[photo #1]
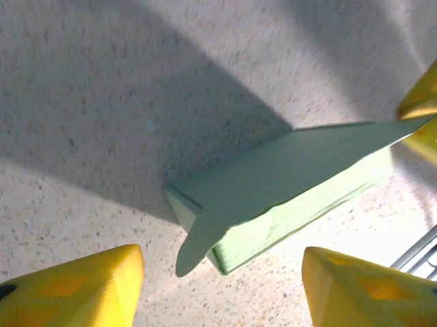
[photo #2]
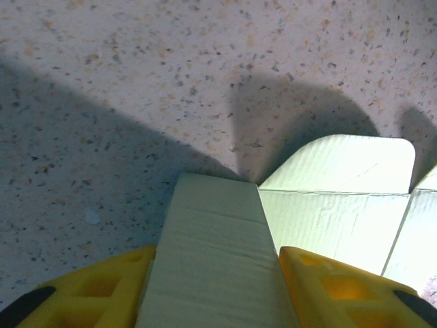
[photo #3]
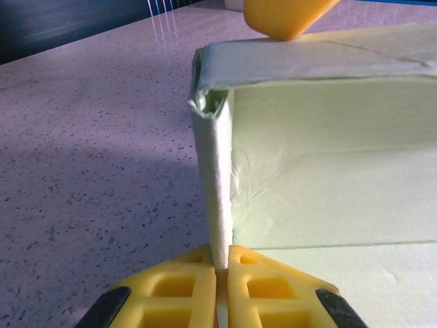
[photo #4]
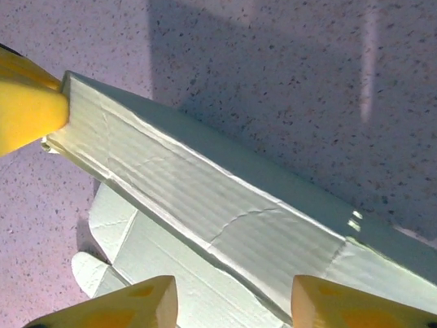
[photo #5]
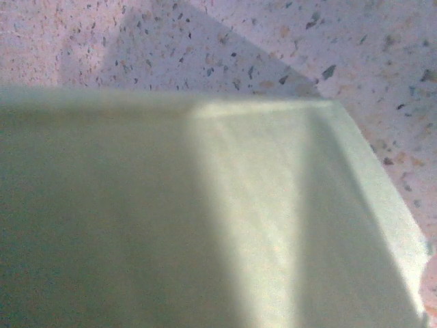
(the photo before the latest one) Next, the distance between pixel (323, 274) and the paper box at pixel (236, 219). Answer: ~3.8 cm
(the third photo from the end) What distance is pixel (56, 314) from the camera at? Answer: ~12.0 cm
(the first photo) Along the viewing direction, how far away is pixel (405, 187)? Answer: ~34.5 cm
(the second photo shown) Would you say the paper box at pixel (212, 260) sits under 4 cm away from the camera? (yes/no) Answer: No
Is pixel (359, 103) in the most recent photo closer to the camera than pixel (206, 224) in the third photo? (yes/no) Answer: Yes
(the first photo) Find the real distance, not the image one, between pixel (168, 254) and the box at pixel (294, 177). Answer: ~14.9 cm
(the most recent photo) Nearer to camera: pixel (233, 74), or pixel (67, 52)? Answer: Pixel (233, 74)
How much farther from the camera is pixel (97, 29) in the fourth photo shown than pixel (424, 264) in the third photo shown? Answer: 16.6 cm
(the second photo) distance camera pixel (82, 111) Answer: ~12.0 cm
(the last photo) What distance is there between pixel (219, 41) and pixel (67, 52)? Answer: ~10.7 cm
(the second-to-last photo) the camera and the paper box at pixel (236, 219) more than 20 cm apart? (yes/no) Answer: No
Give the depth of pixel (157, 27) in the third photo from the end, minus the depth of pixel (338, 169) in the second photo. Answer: 31.2 cm
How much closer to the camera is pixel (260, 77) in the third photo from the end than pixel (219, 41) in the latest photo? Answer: 3.0 cm
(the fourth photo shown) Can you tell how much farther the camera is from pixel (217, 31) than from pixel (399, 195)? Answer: ~5.5 cm
